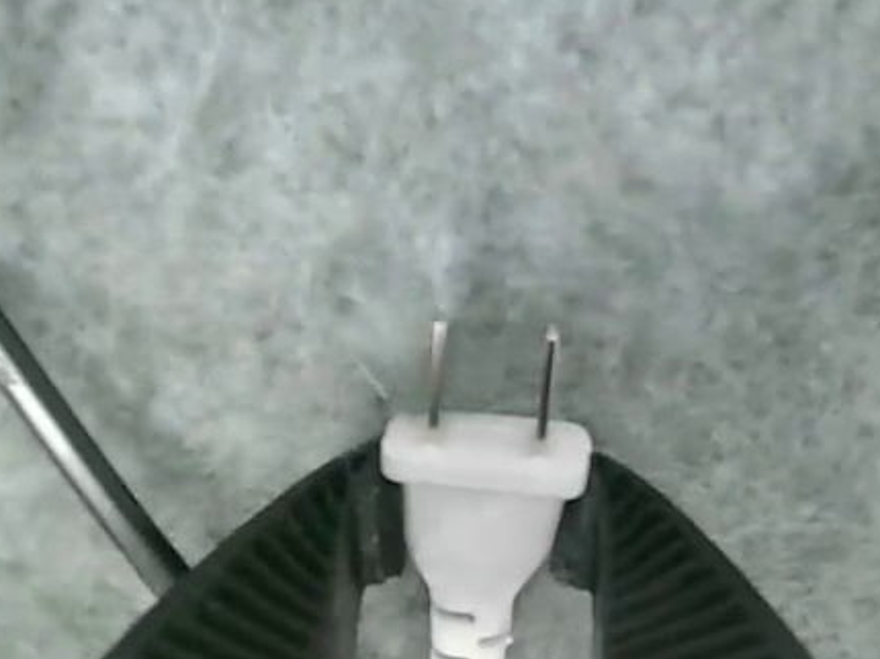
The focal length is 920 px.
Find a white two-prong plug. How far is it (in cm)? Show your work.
Location: (490, 479)
Opposite edges: (380, 463), (553, 538)
Span in pixels = √((553 − 380)² + (538 − 463)²) = 189 px
Real span ≈ 2.5 cm
Distance from the camera = focal length × real span ÷ span in pixels = 920 × 2.5 ÷ 189 = 12.2 cm
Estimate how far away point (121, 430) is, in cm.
12.7
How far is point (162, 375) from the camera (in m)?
0.124
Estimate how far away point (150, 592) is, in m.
0.136
